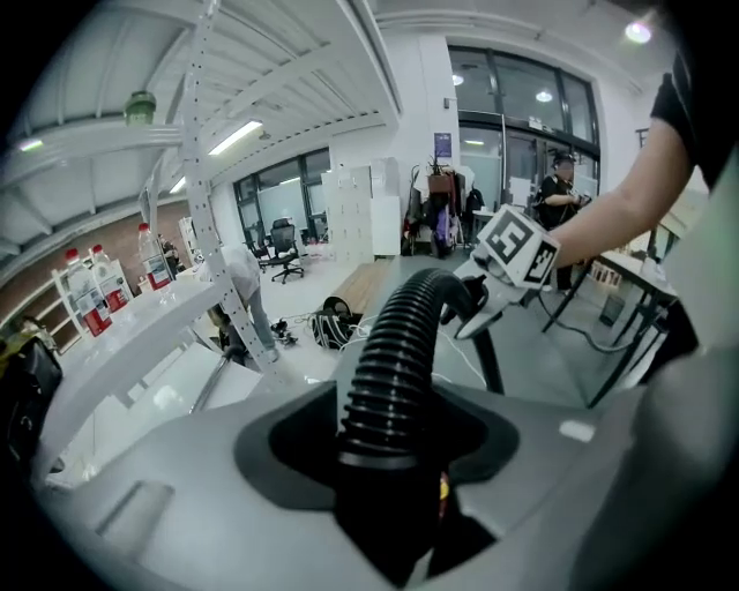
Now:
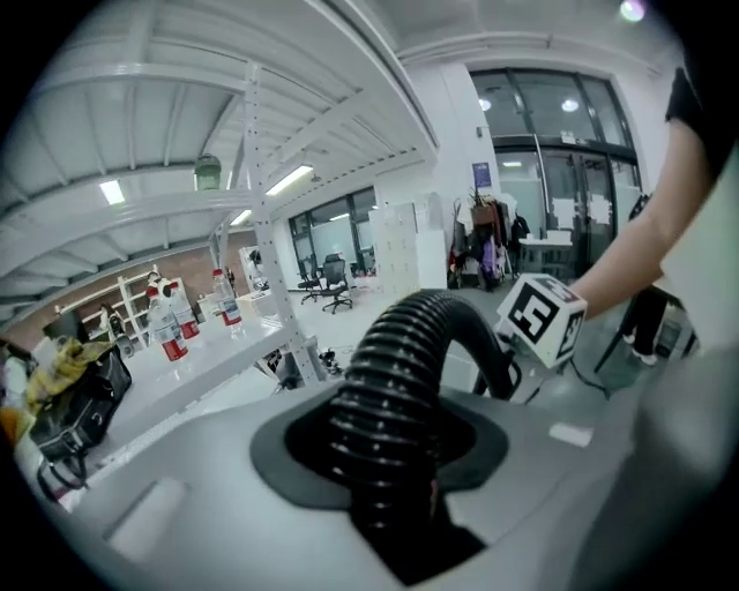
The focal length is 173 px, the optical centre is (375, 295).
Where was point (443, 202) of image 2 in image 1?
[401, 168]
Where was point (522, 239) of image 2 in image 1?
[476, 211]
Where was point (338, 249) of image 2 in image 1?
[288, 214]
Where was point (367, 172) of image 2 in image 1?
[323, 132]
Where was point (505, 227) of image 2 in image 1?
[460, 198]
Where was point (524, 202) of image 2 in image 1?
[482, 177]
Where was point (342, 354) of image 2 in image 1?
[294, 324]
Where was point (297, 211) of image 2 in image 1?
[243, 174]
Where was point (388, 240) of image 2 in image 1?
[341, 204]
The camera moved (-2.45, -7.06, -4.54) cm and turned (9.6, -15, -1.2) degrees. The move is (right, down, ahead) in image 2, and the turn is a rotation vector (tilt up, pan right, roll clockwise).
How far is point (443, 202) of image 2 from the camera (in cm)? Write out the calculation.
Same point in image 1: (401, 168)
Lens distortion: too large to triangulate
Depth by eye ≈ 286.0 cm
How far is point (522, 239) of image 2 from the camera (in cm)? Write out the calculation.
Same point in image 1: (476, 211)
Lens distortion: too large to triangulate
Depth by eye ≈ 215.7 cm
